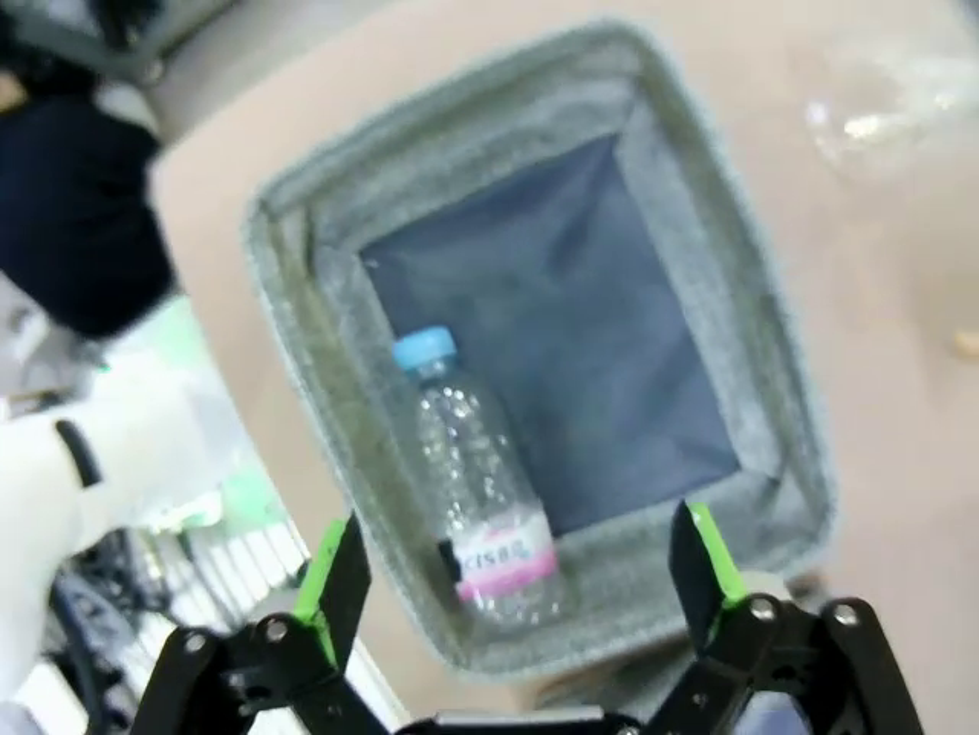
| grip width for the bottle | 48 mm. |
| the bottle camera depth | 281 mm. |
